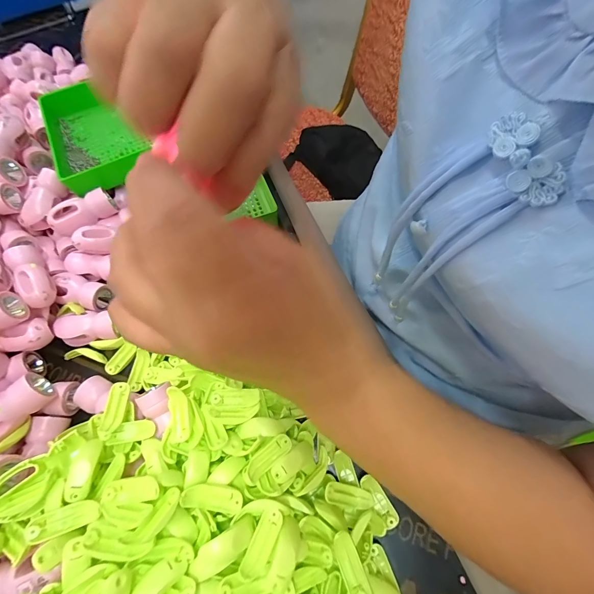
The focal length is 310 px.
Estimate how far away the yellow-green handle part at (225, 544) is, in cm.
20.8
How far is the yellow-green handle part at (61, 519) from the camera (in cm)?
20.8
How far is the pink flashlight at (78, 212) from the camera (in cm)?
34.5
